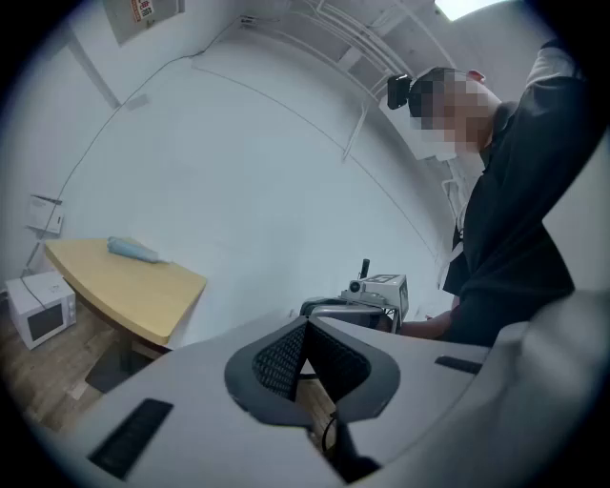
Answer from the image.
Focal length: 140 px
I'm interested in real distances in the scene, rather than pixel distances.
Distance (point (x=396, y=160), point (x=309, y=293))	203 centimeters
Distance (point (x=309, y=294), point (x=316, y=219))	59 centimeters
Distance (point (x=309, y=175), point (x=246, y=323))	119 centimeters
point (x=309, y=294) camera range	110 centimeters
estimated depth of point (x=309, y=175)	107 centimeters
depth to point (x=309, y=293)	110 centimeters
